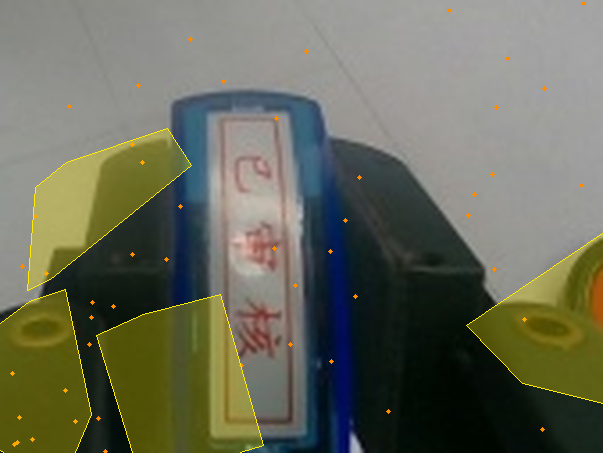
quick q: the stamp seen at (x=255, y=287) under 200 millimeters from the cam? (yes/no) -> Yes
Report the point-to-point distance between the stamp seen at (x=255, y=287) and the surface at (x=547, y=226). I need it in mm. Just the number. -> 213
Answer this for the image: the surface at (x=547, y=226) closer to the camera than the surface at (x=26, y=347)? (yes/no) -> No
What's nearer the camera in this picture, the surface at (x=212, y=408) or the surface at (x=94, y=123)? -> surface at (x=212, y=408)
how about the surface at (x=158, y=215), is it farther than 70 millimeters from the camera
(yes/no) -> Yes
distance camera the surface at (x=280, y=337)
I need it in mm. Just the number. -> 83
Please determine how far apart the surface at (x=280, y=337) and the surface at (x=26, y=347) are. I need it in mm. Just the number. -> 27
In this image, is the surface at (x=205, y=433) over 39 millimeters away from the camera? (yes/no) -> Yes
